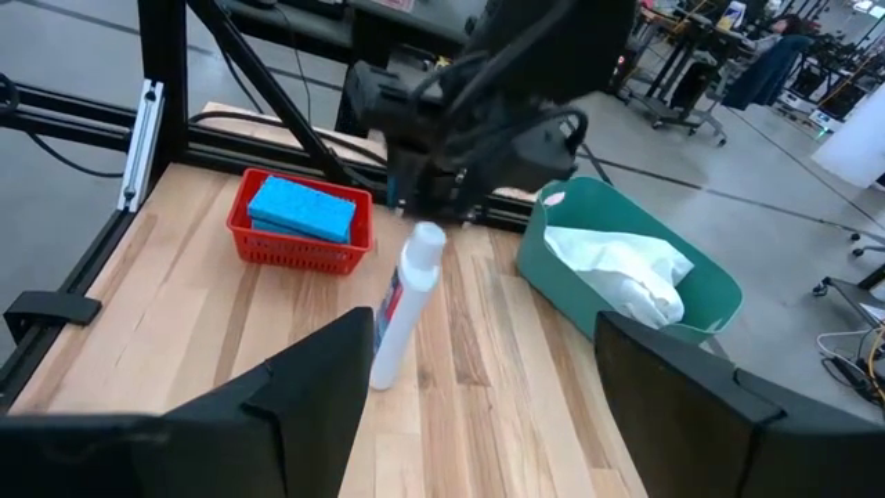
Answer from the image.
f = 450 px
Operator: Is the target, the red basket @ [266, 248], left or right of where the fingers are?
Robot: Aligning the TCP with the red basket requires a shift to the left.
Operator: Work out how far left or right the bottle @ [416, 274] is from the claw. Report lengths in cm.
Robot: Measured left/right from the fingertips, the bottle @ [416, 274] sits 3.1cm to the left.
Operator: How far in front of the end effector tip, along its axis, is the bottle @ [416, 274]? Report lengths in cm.
Robot: Measured along the approach axis, the fingertips are short of the bottle @ [416, 274] by 22.7cm.
Operator: If the end effector travels 60cm straight along where it's pointed, does it stop short of the red basket? Write 1 for yes and 0 for no.
Robot: 0
